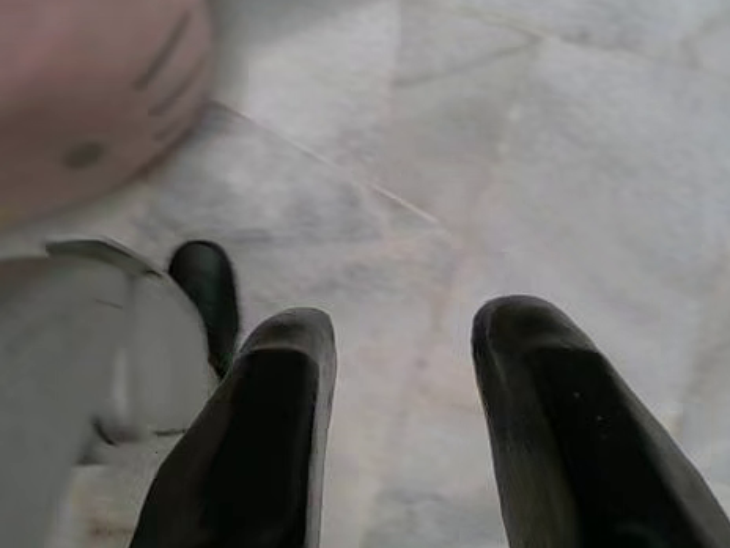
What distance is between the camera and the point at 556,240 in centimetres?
61.5

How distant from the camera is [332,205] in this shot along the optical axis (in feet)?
1.975

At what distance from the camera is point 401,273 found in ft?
2.015

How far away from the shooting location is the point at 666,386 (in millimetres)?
643

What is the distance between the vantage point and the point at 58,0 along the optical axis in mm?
340

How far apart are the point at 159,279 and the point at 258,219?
0.935ft

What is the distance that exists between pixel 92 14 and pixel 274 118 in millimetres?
244

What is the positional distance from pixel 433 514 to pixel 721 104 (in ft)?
1.623

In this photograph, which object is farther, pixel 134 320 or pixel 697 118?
pixel 697 118

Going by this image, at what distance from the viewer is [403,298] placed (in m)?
0.618

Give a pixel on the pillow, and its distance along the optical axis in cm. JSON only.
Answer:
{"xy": [14, 57], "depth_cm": 34.1}

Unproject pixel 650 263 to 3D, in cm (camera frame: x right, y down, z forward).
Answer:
(28.1, -1.0, 62.2)

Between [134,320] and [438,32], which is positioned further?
[438,32]

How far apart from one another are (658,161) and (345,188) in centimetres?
30.5

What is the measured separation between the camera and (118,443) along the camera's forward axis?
0.759 feet

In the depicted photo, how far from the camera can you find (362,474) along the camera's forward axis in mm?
641

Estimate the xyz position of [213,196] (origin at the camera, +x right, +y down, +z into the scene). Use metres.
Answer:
(-0.145, -0.074, 0.597)
